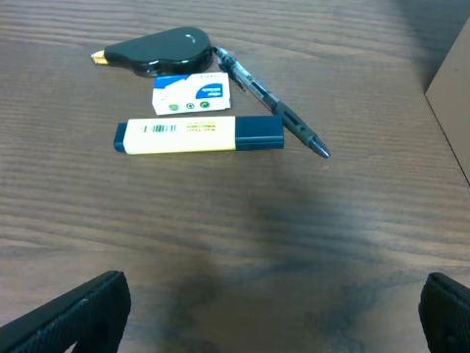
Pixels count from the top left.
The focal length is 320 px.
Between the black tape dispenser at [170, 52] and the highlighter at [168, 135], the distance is 82 millimetres.
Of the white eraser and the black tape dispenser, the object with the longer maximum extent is the black tape dispenser.
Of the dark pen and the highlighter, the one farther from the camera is the dark pen.
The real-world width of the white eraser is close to 29 millimetres.
